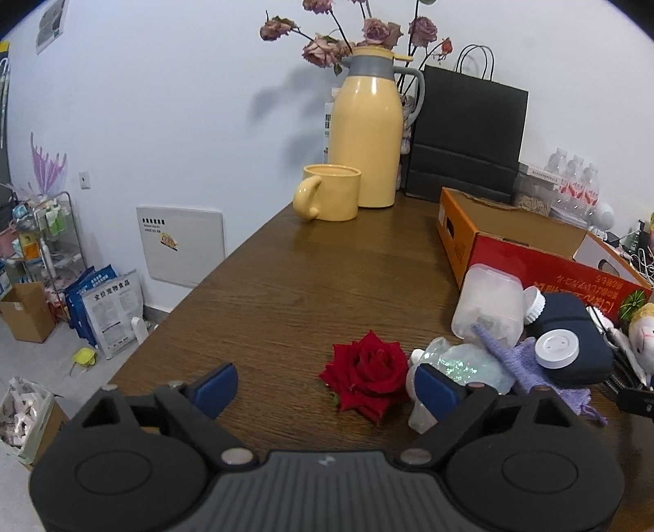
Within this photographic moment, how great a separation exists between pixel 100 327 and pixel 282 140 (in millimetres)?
1044

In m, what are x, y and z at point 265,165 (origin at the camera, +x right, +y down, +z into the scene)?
(-0.182, -0.380, 0.816)

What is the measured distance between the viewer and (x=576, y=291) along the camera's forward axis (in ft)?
0.929

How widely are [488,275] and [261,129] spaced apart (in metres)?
0.752

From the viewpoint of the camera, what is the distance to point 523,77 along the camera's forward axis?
505 millimetres

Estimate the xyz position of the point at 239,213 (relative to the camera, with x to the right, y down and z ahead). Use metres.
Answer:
(-0.282, -0.261, 0.920)

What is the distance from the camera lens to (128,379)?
0.612 feet

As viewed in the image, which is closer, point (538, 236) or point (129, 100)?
point (538, 236)

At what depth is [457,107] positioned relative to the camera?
0.534 meters

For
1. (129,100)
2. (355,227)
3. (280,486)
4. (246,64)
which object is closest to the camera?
(280,486)

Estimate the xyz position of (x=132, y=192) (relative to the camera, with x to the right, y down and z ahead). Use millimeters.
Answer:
(-769, -405, 965)

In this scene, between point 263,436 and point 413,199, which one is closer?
point 263,436

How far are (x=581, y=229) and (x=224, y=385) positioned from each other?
650 mm

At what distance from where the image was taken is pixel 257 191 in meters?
0.865

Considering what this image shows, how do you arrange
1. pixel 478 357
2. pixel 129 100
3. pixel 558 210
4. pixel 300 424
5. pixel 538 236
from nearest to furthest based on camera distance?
1. pixel 478 357
2. pixel 300 424
3. pixel 538 236
4. pixel 558 210
5. pixel 129 100

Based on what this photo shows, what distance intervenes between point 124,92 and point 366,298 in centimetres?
118.1

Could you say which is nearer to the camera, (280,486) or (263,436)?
(280,486)

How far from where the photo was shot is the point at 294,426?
0.174 meters

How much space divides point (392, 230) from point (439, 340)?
32.1 centimetres

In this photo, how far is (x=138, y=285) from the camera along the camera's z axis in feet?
3.863

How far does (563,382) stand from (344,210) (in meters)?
0.383

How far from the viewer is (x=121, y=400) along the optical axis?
74mm

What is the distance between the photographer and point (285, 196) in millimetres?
856
